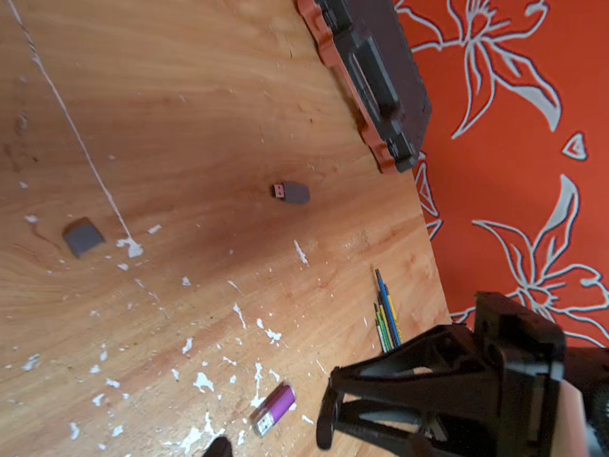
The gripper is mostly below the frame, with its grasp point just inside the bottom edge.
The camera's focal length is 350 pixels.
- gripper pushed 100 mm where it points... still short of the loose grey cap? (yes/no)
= Yes.
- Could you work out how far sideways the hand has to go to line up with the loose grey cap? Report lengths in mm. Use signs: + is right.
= -147
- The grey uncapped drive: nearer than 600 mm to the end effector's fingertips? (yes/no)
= Yes.
